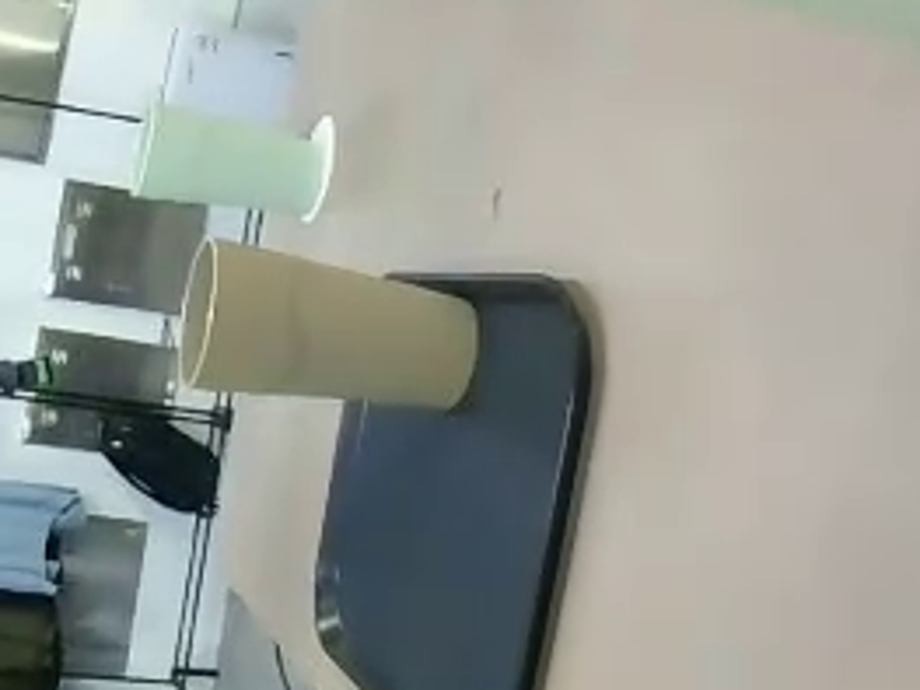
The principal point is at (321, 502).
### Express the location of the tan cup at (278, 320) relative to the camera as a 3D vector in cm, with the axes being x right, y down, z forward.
-2.3, -9.9, 66.6

